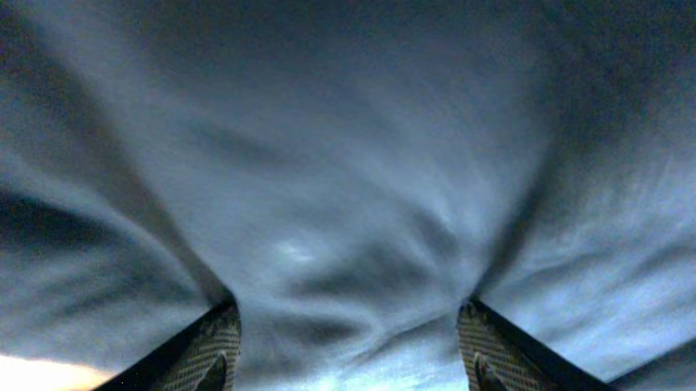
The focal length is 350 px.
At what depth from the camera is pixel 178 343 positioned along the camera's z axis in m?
0.070

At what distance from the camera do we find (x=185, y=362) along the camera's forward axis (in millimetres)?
68
